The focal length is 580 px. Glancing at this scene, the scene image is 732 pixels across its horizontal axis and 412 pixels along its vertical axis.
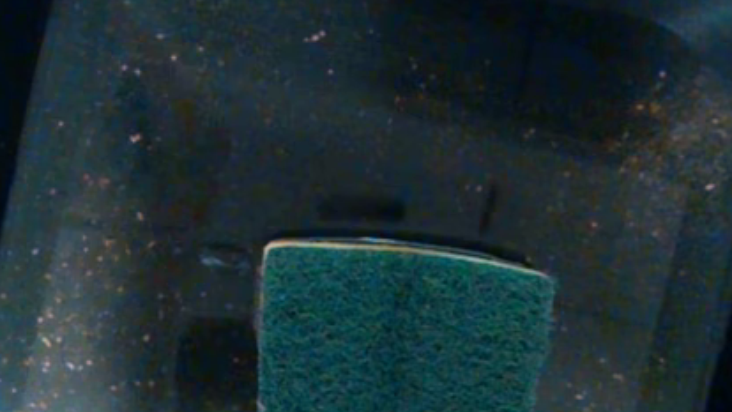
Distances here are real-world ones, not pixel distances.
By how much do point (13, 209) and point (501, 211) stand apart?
0.382ft

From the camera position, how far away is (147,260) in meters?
0.133

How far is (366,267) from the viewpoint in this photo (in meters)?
0.105

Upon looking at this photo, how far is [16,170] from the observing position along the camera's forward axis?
5.18 inches

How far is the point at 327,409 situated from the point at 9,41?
106mm

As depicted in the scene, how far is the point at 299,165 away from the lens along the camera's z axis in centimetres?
13.6

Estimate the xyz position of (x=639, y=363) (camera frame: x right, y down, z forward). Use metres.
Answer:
(0.063, 0.037, 0.137)

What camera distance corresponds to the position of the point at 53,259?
131 mm

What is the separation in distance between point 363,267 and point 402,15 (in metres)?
0.067

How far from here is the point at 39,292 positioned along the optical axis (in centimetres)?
13.0

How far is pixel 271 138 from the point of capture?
136 millimetres

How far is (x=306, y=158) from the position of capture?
0.448 feet

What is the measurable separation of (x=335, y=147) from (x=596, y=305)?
0.071m

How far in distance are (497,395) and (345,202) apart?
0.055m

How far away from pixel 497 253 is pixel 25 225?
0.113 meters

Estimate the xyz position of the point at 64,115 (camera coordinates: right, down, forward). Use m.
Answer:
(-0.073, -0.022, 0.134)

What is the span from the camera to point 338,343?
104mm

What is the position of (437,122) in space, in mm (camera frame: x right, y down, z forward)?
(16, -19, 139)
